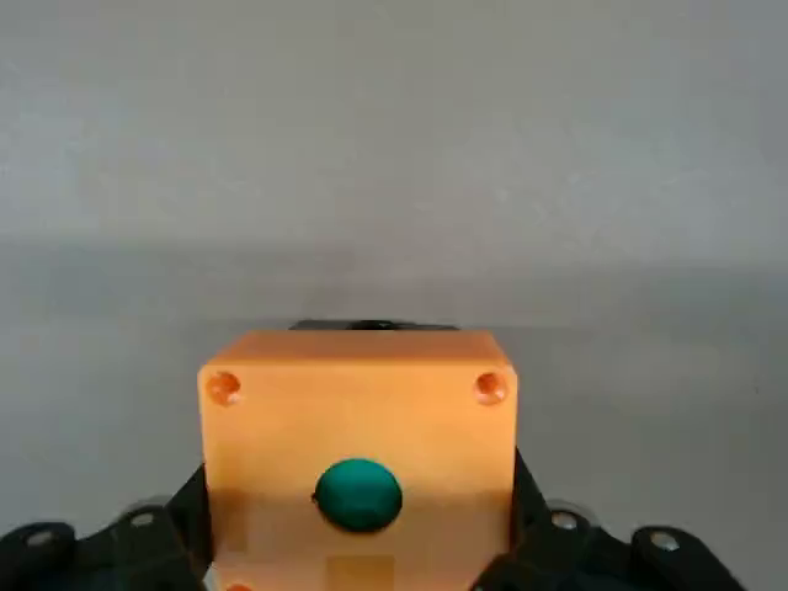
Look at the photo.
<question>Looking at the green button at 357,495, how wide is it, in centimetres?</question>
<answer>2.2cm</answer>
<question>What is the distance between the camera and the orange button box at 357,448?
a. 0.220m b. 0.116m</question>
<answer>b</answer>
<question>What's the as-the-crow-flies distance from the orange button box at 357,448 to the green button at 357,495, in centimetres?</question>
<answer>1.3cm</answer>
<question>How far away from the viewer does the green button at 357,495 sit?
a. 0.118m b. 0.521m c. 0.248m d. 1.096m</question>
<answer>a</answer>
